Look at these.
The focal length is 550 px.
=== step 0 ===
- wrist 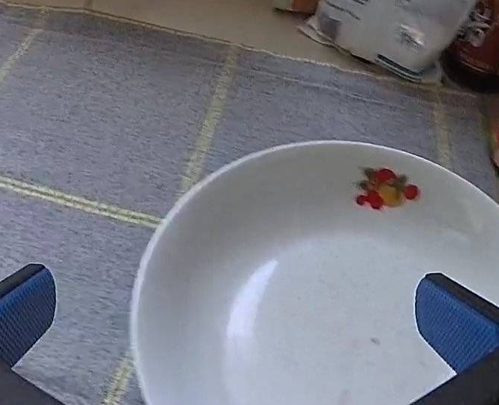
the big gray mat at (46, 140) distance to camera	0.31 m
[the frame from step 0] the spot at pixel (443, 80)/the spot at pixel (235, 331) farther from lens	the spot at pixel (443, 80)
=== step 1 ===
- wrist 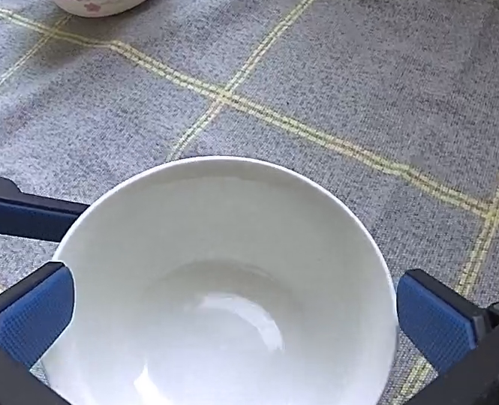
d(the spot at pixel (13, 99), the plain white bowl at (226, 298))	0.22 m
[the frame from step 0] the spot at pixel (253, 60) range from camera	0.38 m
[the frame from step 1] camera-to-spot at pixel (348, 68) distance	0.30 m
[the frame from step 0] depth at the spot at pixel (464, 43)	0.36 m
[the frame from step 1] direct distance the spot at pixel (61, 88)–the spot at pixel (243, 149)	0.12 m
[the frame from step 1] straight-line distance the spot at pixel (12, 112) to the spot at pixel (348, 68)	0.20 m
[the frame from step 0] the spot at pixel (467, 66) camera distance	0.37 m
